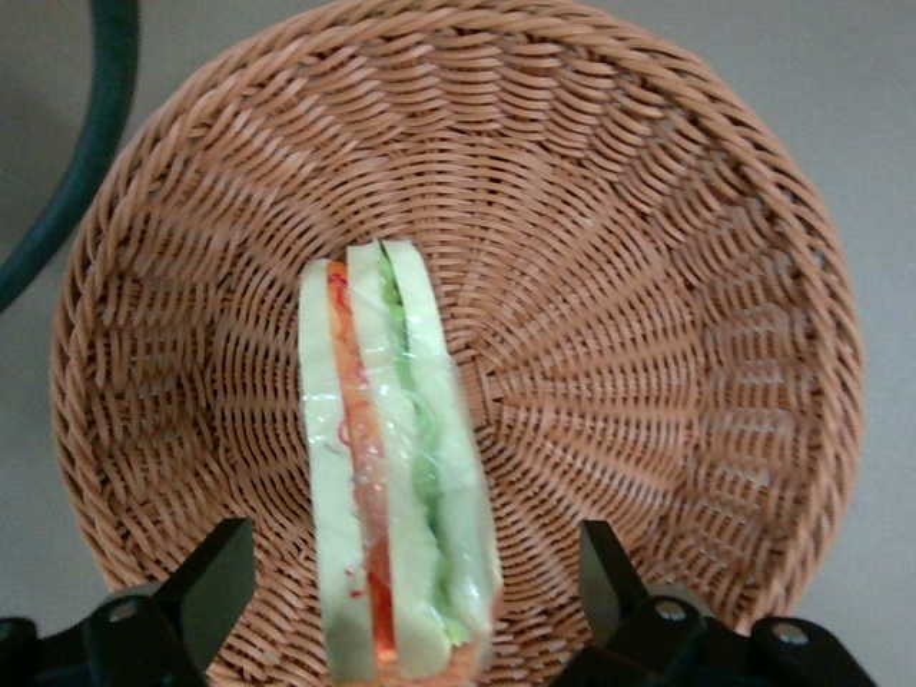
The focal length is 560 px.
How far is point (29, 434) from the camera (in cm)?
26.2
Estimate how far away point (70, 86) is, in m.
0.24
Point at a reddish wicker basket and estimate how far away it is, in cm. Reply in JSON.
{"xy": [687, 274], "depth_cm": 23.0}
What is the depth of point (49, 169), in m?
0.24
